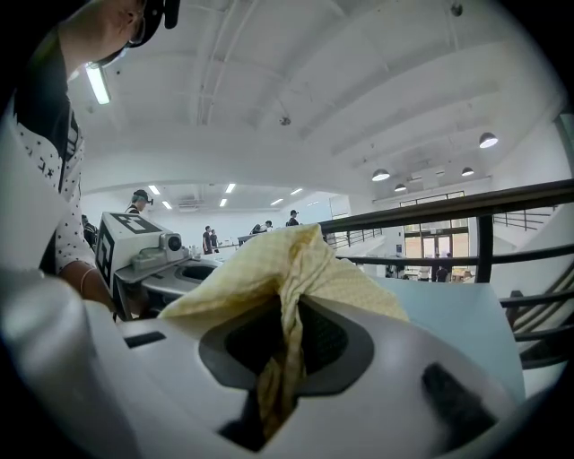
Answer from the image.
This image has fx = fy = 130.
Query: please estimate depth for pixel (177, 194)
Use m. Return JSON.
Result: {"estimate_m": 5.33}
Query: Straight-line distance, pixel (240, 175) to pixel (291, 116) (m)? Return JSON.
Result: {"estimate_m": 2.09}
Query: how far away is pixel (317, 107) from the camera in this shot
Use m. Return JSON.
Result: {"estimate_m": 2.67}
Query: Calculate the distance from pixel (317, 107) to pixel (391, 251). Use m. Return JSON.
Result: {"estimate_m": 8.44}
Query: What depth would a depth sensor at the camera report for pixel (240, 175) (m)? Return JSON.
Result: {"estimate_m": 2.92}
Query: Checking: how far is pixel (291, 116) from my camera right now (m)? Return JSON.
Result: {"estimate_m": 2.96}
